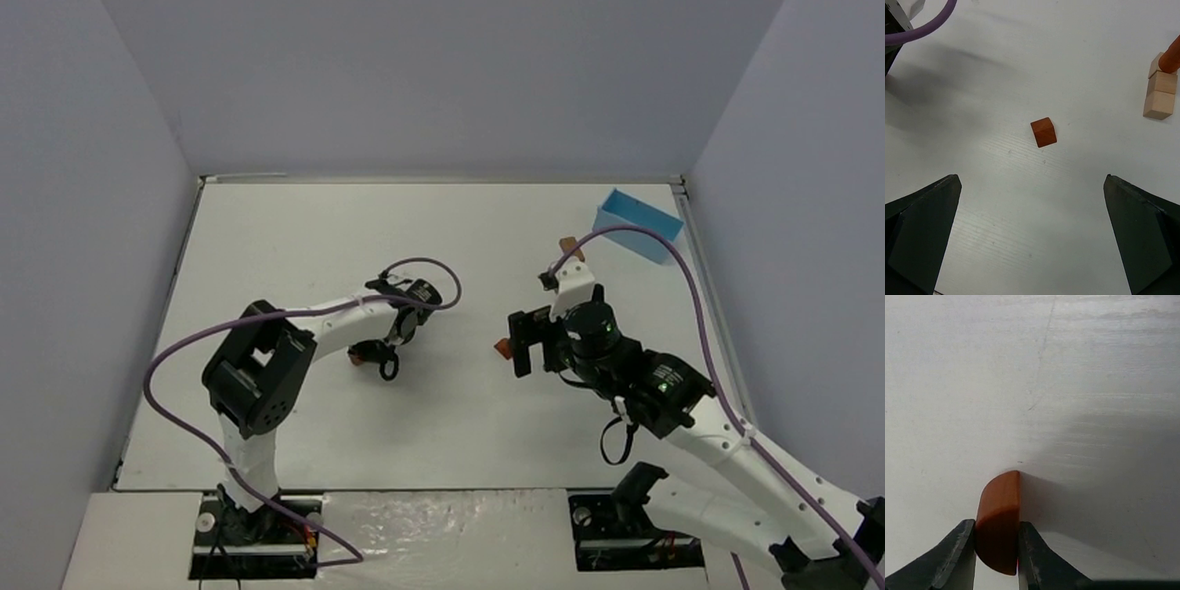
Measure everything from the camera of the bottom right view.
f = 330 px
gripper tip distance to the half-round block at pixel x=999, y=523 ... 1.7 centimetres.
